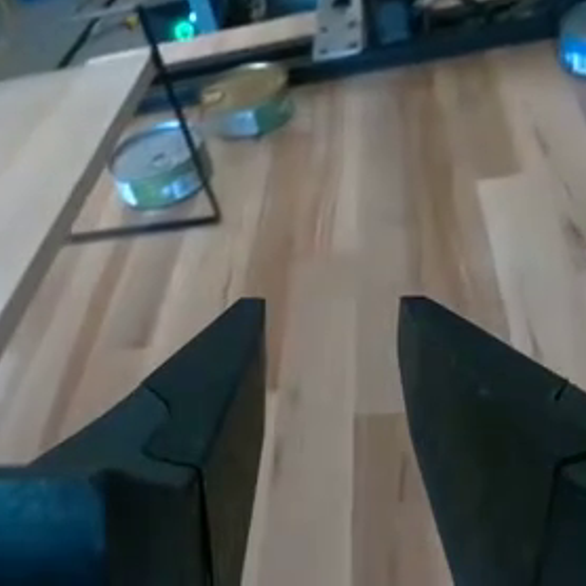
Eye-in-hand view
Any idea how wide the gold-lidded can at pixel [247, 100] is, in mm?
80mm.
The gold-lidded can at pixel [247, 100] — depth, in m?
0.626m.
